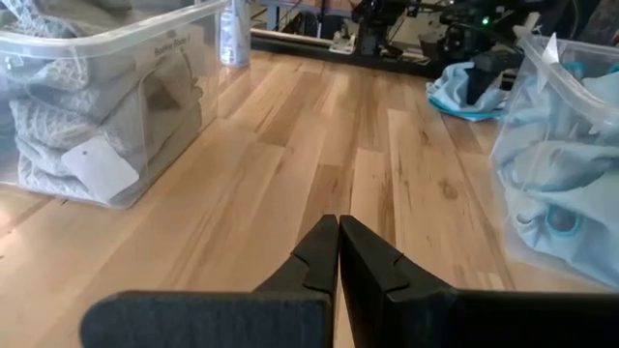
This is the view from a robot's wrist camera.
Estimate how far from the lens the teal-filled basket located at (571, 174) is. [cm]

Approximately 25.2 cm.

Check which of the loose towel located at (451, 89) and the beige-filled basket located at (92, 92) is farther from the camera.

The loose towel.

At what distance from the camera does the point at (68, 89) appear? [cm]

Approximately 21.2 cm.

